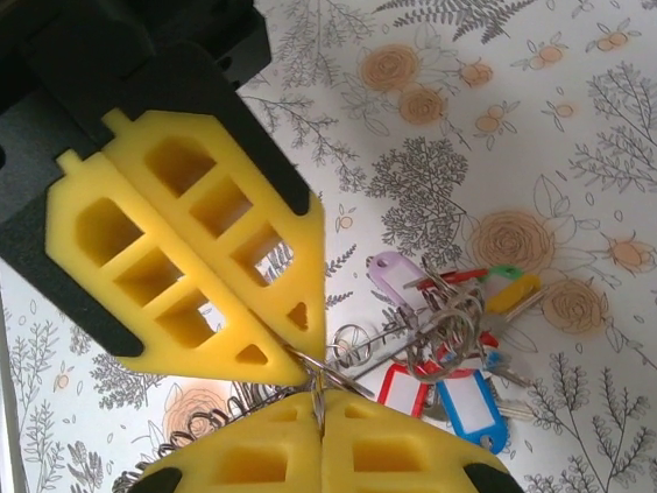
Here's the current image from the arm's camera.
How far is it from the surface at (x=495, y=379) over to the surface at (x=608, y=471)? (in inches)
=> Roughly 2.2 in in a straight line.
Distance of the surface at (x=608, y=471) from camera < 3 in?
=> Nope
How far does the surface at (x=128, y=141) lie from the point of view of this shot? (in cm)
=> Around 7.9 cm.
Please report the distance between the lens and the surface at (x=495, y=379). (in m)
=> Close to 0.219 m.
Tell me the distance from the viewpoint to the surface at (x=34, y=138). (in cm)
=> Its depth is about 7.7 cm.
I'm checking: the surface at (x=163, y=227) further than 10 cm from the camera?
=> Nope
